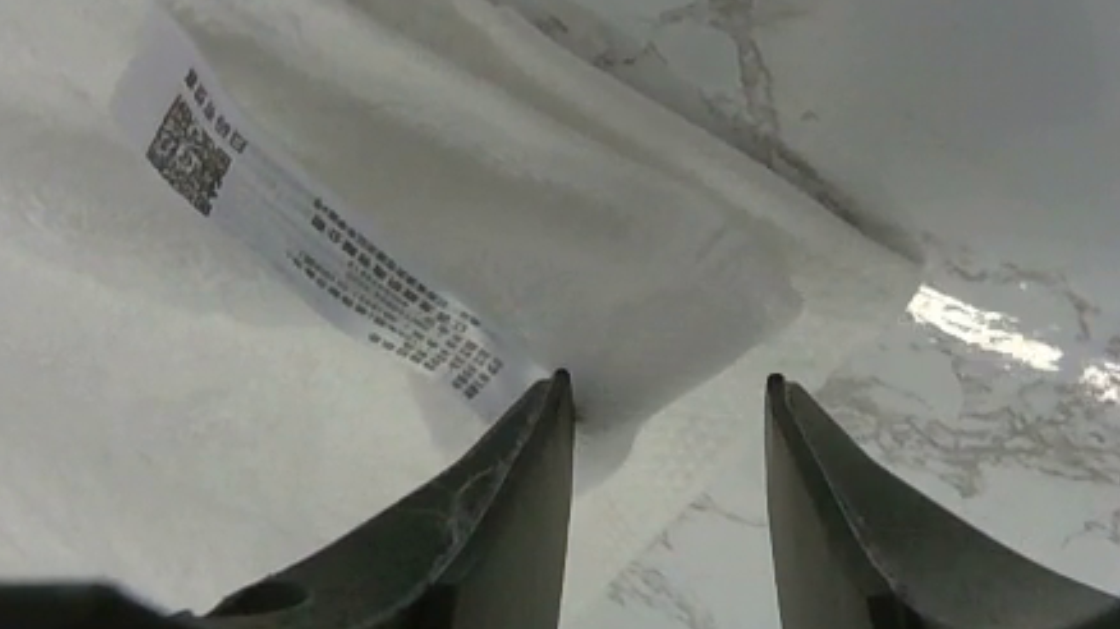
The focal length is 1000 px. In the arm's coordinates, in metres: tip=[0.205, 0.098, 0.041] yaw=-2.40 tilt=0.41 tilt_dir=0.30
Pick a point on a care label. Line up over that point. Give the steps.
Care label: pixel (200, 141)
Where the gripper would land: (695, 340)
Error right in the image ≈ -0.082 m
Error up in the image ≈ 0.023 m
Image right, in the arm's axes = (cos(yaw), sin(yaw)) = (cos(-2.40), sin(-2.40)) = (-0.737, -0.675)
Image up, in the arm's axes = (-sin(yaw), cos(yaw)) = (0.675, -0.737)
Move = error right × image right + error up × image up = -0.082 × (-0.737, -0.675) + 0.023 × (0.675, -0.737) = (0.076, 0.038) m
Target = tip + move = (0.205, 0.098) + (0.076, 0.038) = (0.281, 0.136) m
Length of the move = √(0.076² + 0.038²) = 0.085 m
Lined up before the move (within 0.02 m)? 0.085 ≥ 0.02, so no
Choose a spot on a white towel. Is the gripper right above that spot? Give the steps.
White towel: pixel (108, 397)
Where the gripper would land: (695, 340)
Error right in the image ≈ -0.165 m
Error up in the image ≈ -0.084 m
Image right, in the arm's axes = (cos(yaw), sin(yaw)) = (cos(-2.40), sin(-2.40)) = (-0.737, -0.675)
Image up, in the arm's axes = (-sin(yaw), cos(yaw)) = (0.675, -0.737)
Move = error right × image right + error up × image up = -0.165 × (-0.737, -0.675) + (-0.084) × (0.675, -0.737) = (0.065, 0.173) m
Target = tip + move = (0.205, 0.098) + (0.065, 0.173) = (0.270, 0.271) m
Length of the move = √(0.065² + 0.173²) = 0.185 m
Lined up (within 0.02 m)? 0.185 ≥ 0.02, so no
